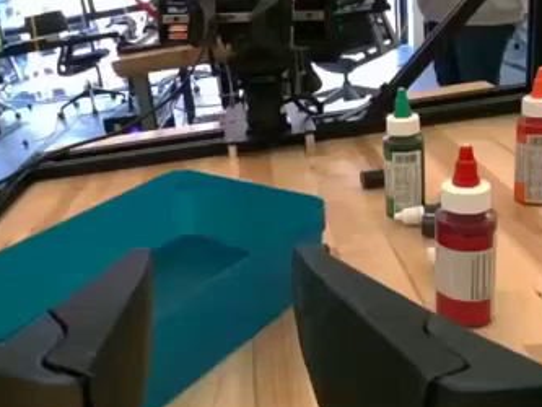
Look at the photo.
Between pixel (57,39) and pixel (354,111), the nearer to the camera turns out to be pixel (354,111).
Relative to the camera, pixel (537,44) sits at a depth of 717 millimeters.
Pixel (18,152) is farther from the camera than pixel (111,163) by 3007 millimeters.
